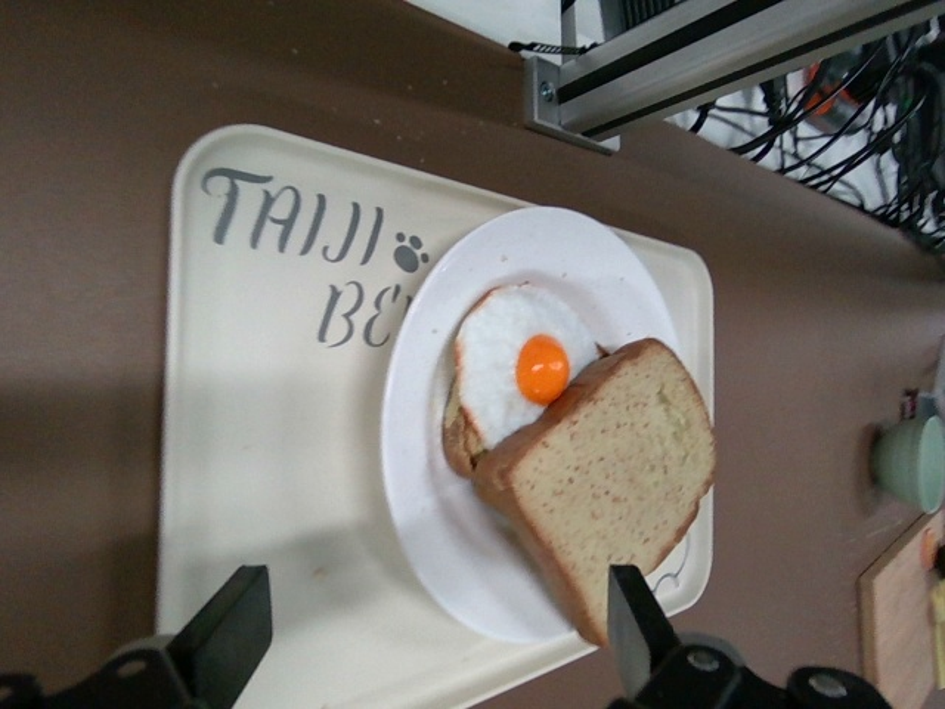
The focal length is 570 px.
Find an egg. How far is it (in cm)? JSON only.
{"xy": [523, 343], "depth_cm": 29.4}
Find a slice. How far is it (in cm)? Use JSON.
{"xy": [598, 486], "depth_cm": 29.1}
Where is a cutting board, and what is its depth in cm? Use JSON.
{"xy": [897, 584], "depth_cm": 70.3}
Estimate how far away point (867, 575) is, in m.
0.668
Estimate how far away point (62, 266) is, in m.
0.196
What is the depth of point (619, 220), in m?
0.390
